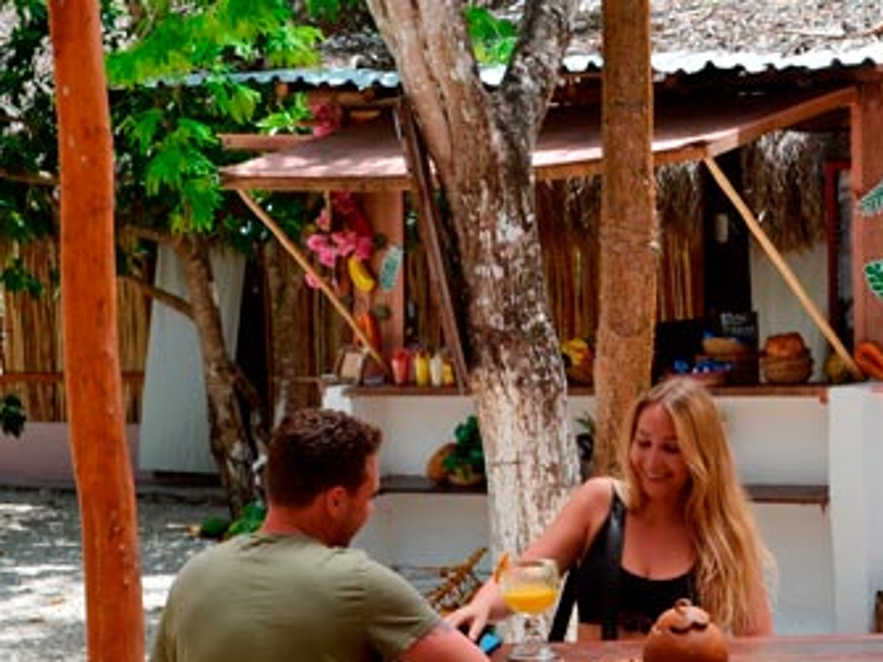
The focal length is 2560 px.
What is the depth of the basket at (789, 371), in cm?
1106.2
